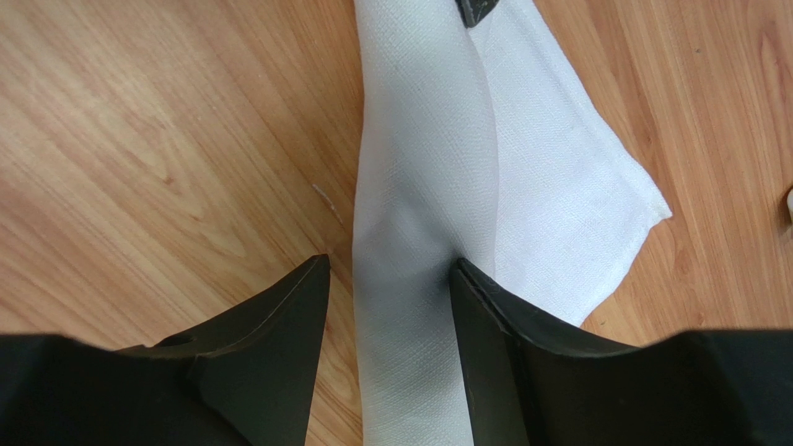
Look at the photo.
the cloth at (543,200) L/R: right
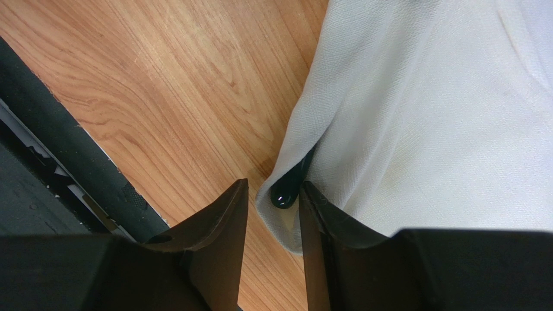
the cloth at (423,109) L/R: right
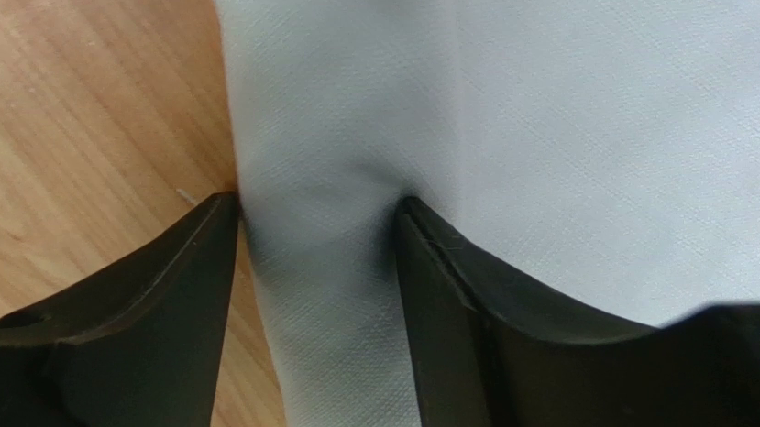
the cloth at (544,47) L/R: right
